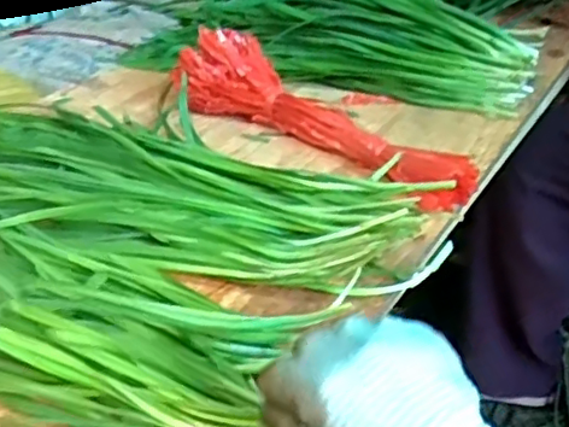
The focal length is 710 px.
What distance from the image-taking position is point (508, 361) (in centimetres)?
121.3

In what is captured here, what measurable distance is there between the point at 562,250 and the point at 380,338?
0.84m

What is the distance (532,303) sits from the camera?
114.7cm

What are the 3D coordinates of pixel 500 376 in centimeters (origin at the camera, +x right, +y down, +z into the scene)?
(37.6, 28.4, 122.5)

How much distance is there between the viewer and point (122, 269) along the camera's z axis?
0.49 meters

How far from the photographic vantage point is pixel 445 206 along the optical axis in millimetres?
582

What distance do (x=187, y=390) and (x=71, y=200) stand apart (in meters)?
0.21

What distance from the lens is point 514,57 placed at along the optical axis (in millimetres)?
770

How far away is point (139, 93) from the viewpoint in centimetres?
78.9

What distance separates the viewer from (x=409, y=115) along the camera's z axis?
0.75 m

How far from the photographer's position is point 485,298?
1.15 meters

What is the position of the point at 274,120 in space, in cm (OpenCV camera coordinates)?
(-1.0, -9.2, 70.1)

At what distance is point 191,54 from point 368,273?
0.31 metres

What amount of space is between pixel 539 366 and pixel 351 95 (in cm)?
71.1

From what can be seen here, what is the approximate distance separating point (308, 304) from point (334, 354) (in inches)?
6.77

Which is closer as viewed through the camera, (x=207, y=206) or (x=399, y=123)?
(x=207, y=206)

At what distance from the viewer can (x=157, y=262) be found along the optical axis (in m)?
0.50

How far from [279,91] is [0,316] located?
38.9 centimetres

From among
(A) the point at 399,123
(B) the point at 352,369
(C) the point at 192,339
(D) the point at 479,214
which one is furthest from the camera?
(D) the point at 479,214

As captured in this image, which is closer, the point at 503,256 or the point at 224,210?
the point at 224,210

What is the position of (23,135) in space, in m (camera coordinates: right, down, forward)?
(-0.221, -0.066, 0.617)

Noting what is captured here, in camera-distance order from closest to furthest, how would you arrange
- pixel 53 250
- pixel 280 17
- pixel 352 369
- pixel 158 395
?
pixel 352 369
pixel 158 395
pixel 53 250
pixel 280 17

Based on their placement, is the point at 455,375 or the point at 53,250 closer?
the point at 455,375
